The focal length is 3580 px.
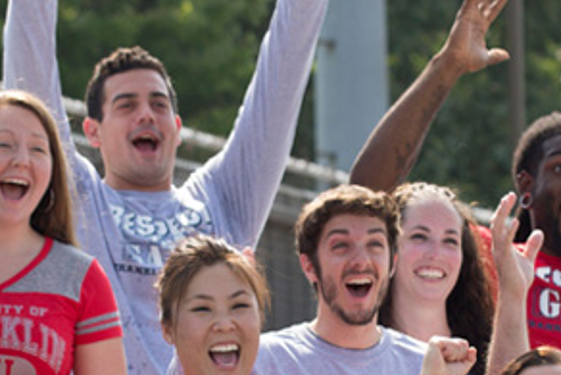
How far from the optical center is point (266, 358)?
9.15 metres

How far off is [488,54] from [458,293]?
4.19 feet

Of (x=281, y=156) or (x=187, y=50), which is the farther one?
(x=187, y=50)

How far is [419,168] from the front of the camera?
3843 cm

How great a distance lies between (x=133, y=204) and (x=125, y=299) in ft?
1.36

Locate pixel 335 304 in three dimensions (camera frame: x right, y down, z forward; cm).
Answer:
(14, 30, 921)

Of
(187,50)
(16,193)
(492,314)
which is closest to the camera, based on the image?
(16,193)

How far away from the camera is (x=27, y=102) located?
30.2 feet

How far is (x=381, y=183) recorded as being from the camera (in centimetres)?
1147

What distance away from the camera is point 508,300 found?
957cm

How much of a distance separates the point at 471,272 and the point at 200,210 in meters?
0.85

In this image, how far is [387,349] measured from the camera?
9260 millimetres

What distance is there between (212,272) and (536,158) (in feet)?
11.4

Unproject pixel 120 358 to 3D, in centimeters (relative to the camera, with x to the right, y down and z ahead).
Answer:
(-40, 43, 892)

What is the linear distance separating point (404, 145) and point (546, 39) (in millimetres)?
31700

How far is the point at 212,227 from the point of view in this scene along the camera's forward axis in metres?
10.4

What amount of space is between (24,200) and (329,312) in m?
0.87

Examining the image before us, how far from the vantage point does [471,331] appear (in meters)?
10.5

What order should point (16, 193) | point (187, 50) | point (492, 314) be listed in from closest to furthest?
1. point (16, 193)
2. point (492, 314)
3. point (187, 50)

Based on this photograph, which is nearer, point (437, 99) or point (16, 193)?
point (16, 193)

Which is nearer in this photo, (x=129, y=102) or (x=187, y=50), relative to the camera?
(x=129, y=102)

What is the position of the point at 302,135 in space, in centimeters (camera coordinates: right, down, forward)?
(26, -60, 4147)

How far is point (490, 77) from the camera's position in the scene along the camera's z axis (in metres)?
41.6
